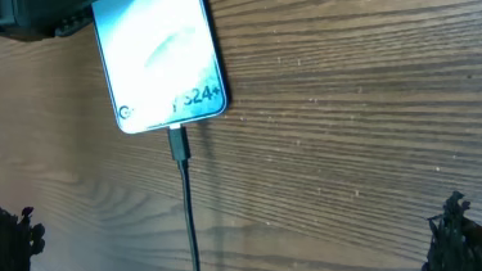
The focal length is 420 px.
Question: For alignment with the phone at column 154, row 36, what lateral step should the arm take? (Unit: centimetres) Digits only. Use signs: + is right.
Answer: -5.1

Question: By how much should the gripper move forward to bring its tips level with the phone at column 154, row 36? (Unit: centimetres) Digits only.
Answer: 18.1

